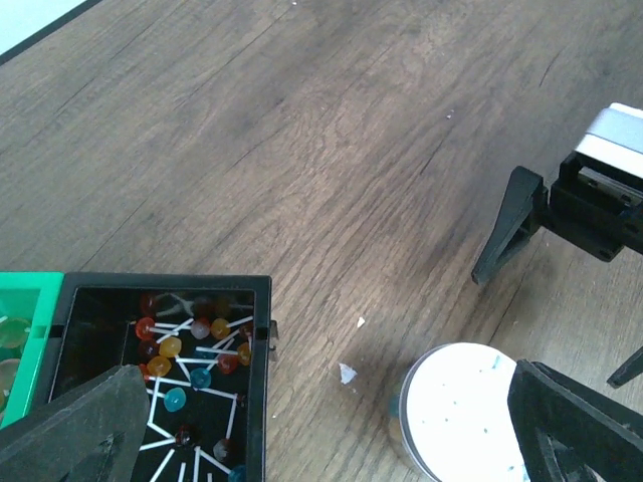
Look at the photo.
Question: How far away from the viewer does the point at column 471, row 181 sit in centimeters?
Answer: 37.1

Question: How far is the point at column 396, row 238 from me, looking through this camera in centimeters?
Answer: 34.1

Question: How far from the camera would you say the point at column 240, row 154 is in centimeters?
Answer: 36.4

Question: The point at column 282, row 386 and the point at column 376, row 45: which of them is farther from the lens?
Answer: point at column 376, row 45

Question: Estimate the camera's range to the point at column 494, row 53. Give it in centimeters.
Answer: 44.4

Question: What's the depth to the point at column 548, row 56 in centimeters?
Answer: 44.9

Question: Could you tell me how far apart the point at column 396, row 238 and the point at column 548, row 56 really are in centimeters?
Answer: 30.8

